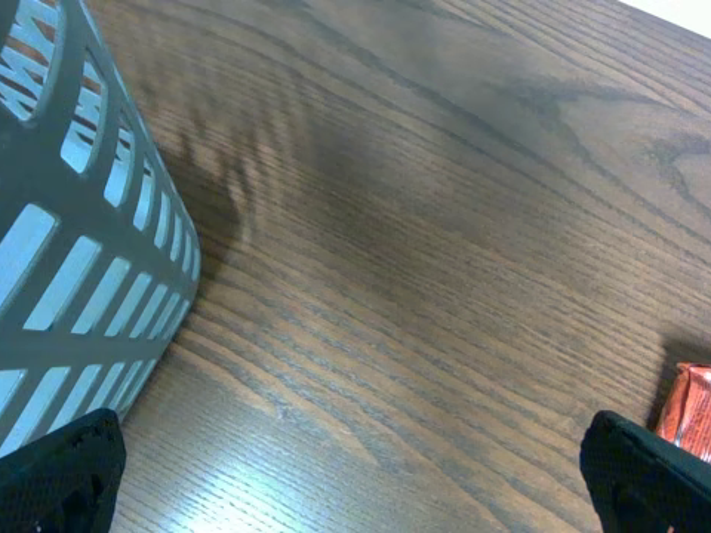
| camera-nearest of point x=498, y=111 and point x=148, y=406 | Point x=148, y=406 |
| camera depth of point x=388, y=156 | 11.8 inches |
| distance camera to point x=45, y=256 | 4.6 inches |
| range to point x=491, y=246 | 11.5 inches |
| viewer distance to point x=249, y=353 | 10.6 inches |
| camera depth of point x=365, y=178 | 11.6 inches |
